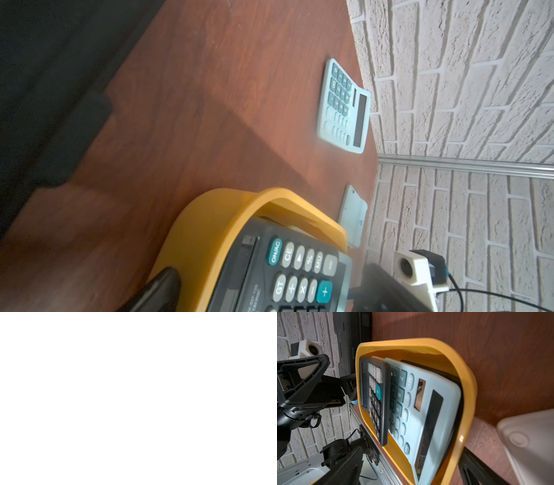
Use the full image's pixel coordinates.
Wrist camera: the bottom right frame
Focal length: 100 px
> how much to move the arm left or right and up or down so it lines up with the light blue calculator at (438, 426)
2.1 cm to the right, 3.5 cm up
